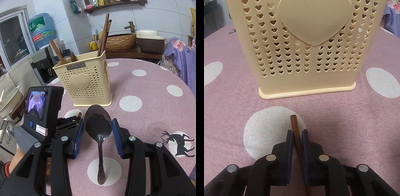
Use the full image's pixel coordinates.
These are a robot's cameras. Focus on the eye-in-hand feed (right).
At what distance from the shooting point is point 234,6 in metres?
0.063

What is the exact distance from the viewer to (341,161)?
0.111 m

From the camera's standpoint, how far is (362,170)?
0.064 metres

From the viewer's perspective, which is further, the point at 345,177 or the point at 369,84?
the point at 369,84

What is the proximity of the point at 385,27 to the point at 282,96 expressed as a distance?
0.724 meters

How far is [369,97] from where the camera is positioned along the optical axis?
158 mm

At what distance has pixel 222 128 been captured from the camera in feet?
0.429

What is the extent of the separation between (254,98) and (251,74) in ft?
0.165

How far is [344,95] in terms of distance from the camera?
0.525 ft

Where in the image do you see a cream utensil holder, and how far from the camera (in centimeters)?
(307, 30), 9.1 centimeters

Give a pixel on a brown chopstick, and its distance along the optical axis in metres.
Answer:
(295,128), 0.130 metres

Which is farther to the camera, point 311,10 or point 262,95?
point 262,95

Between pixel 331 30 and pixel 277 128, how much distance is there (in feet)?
0.359

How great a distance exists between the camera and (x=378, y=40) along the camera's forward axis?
0.272 meters

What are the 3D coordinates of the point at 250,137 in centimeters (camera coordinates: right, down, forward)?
(-5.5, 4.3, 12.6)

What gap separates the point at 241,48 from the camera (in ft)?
0.777

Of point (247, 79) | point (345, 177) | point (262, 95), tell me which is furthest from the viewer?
point (247, 79)

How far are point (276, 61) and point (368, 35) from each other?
0.093 metres

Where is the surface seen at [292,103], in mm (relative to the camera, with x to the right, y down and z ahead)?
(-12, 7, 152)
